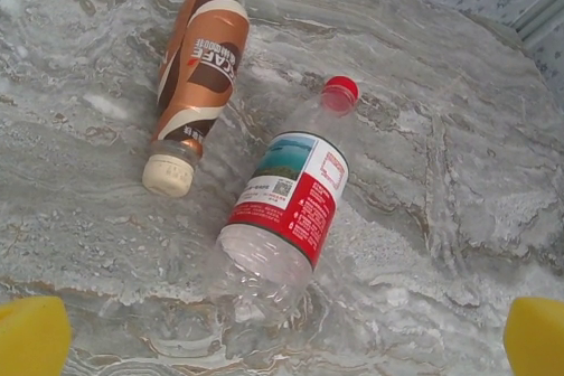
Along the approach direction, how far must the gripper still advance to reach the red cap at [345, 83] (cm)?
31.6 cm forward.
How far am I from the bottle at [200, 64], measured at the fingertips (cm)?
About 24.9 cm from the bottle at [200, 64].
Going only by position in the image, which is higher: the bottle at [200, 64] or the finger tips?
In the image, the bottle at [200, 64] appears higher than the finger tips.
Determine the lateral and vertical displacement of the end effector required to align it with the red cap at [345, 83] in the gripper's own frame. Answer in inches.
Go 2.1 in right and 1.5 in down.
